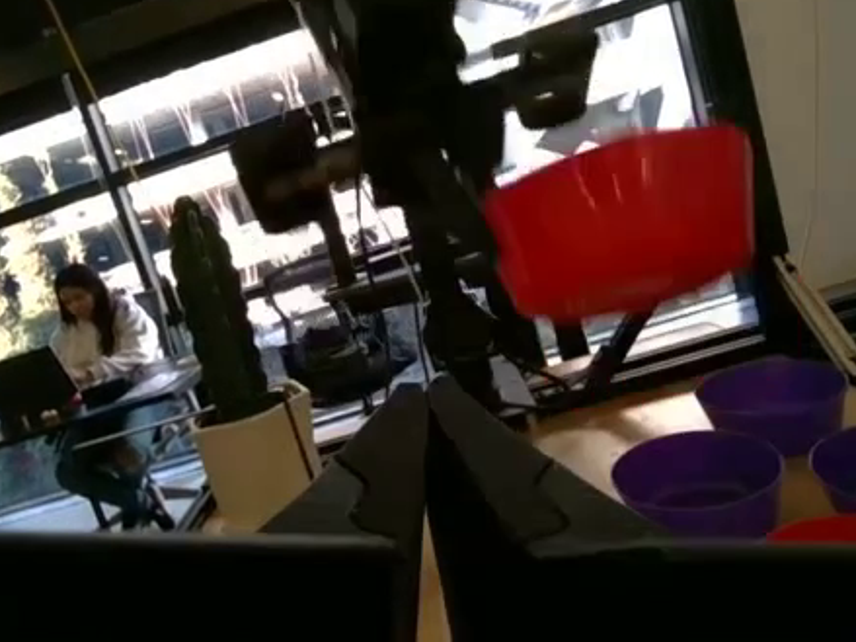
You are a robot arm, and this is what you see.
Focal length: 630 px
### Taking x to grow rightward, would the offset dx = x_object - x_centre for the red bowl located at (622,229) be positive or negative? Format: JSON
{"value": "positive"}

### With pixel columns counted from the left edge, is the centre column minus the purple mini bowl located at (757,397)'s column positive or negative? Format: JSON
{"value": "negative"}

